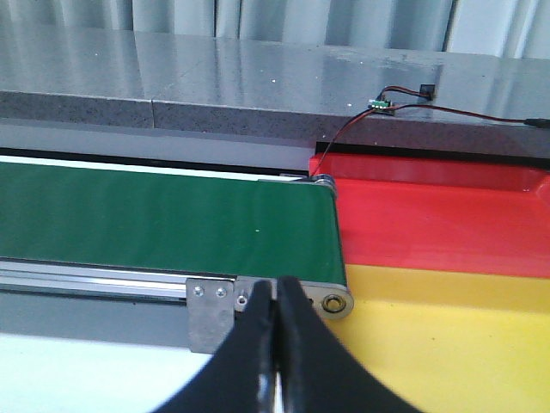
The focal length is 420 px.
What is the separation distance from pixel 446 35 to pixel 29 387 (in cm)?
114.9

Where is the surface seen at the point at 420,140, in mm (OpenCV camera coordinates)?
(192, -72, 548)

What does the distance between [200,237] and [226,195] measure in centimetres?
7.1

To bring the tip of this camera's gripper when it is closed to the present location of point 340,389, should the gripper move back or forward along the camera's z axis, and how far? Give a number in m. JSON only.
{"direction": "back", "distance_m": 0.051}

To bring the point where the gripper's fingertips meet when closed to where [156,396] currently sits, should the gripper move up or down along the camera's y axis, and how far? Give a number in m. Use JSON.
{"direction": "down", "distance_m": 0.101}

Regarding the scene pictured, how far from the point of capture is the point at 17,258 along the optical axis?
0.293 metres

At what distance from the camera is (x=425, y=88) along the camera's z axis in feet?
2.104

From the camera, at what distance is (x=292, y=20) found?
1.082 metres

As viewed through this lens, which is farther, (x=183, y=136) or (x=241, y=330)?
(x=183, y=136)

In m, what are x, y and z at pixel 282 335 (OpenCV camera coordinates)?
(0.002, 0.029, 0.089)

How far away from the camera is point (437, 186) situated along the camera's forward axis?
1.904ft

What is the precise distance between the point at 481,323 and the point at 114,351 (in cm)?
29.3

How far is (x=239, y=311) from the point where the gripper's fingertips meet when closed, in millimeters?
186

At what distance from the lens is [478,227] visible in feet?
1.606

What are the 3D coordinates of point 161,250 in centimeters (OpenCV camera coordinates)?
(-8.1, 3.9, 31.0)

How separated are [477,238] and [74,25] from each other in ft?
3.625

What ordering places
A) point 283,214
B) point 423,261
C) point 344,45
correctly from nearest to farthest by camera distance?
point 283,214 < point 423,261 < point 344,45

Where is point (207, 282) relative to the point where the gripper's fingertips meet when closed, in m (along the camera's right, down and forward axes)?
(-0.047, 0.026, 0.171)

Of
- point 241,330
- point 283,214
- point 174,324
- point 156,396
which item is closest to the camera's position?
point 241,330

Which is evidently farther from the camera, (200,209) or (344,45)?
(344,45)

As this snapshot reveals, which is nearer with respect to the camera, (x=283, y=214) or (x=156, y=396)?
(x=156, y=396)

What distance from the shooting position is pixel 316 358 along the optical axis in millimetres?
75

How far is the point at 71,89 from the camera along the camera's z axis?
0.582 m

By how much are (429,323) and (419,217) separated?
179 millimetres

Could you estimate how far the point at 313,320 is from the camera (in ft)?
0.293

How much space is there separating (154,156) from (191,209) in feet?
0.882

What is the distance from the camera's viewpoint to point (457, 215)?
51.2cm
